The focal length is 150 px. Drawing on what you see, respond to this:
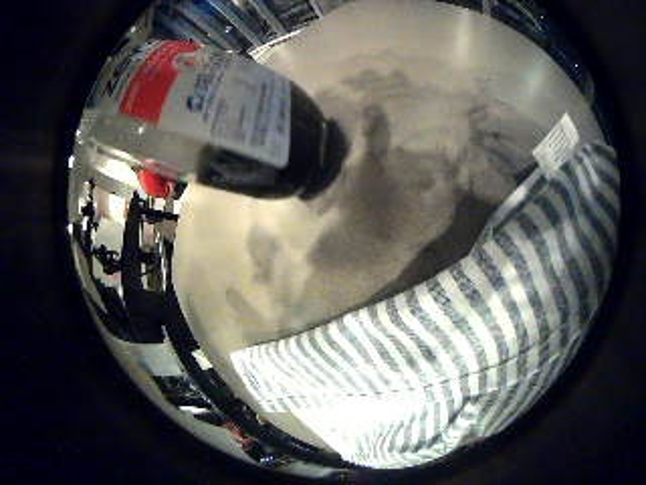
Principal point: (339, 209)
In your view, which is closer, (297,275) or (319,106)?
(297,275)

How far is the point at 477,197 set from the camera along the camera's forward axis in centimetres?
6.7

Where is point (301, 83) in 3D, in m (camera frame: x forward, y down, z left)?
(0.142, -0.137, 0.051)

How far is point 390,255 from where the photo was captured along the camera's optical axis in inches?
3.08

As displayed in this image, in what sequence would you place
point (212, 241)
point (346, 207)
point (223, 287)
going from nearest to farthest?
point (346, 207), point (223, 287), point (212, 241)

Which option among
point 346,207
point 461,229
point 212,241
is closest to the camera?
point 461,229

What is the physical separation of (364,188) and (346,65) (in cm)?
14.1

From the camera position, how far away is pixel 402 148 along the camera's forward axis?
0.088 metres

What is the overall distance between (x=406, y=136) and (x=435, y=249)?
70 mm

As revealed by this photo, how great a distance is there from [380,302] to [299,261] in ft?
0.188

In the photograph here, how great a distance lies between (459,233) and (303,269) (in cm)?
9.6

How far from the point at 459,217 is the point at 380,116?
84 millimetres

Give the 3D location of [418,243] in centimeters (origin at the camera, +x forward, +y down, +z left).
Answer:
(7.4, 2.2, -3.9)

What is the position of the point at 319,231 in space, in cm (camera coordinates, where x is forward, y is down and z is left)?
(9.6, 1.8, 1.7)

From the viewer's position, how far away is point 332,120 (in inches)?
4.42

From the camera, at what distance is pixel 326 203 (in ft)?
0.325

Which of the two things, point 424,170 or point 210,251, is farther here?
point 210,251

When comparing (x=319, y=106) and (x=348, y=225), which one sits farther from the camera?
(x=319, y=106)

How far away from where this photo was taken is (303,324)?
0.084m

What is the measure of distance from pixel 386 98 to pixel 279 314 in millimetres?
183

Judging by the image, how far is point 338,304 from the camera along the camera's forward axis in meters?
0.081

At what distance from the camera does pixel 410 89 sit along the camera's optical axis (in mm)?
94

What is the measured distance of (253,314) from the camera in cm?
9.9
